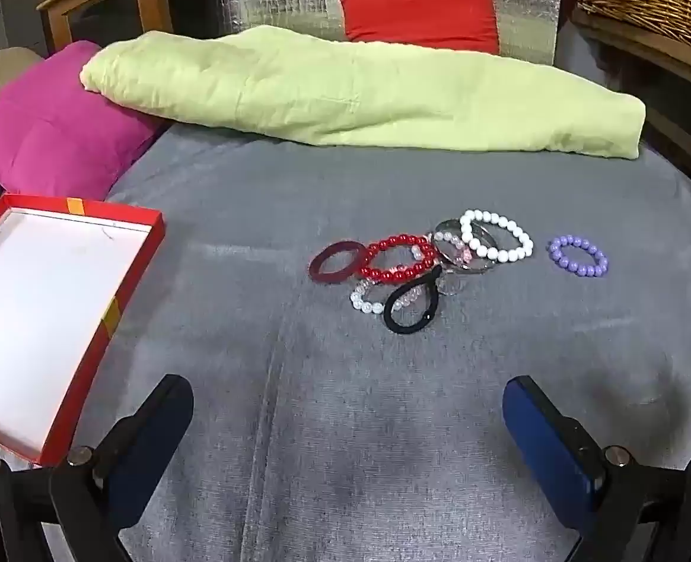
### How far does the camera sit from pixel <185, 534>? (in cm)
Estimated at 16.1 centimetres.

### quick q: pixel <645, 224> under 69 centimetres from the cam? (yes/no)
yes

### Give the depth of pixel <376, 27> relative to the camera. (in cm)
Looks like 78.4 centimetres.

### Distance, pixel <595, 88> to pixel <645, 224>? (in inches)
They're about 10.2 inches apart.

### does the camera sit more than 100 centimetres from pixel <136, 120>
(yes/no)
no

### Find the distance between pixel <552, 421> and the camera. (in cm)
Depth: 7.9 centimetres.

